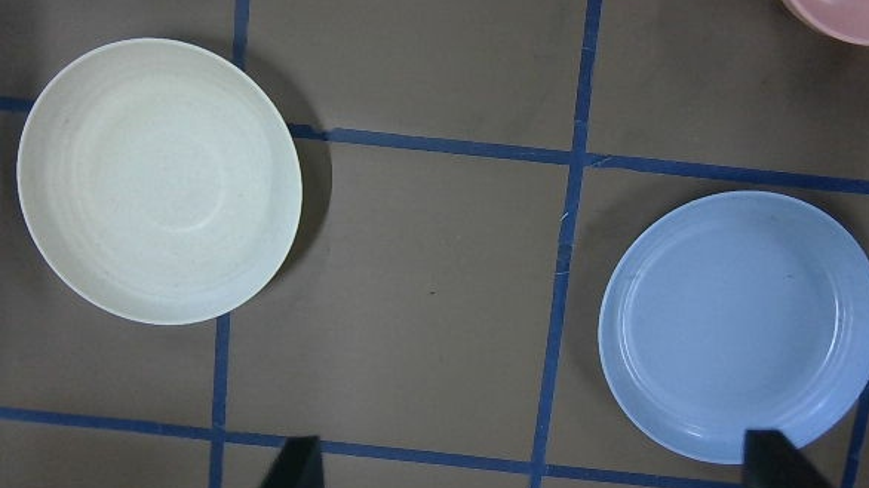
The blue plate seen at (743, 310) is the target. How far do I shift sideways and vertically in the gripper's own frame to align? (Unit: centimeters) 18.3 centimeters right, 6.2 centimeters down
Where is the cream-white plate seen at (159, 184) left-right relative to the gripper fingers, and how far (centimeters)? 24.4 centimeters left
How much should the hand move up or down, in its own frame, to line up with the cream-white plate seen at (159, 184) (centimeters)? 3.1 centimeters up
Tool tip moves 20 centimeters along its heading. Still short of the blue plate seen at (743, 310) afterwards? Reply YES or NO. YES
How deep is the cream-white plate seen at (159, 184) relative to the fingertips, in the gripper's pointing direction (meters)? 0.344 meters
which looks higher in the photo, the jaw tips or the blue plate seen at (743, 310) the blue plate seen at (743, 310)
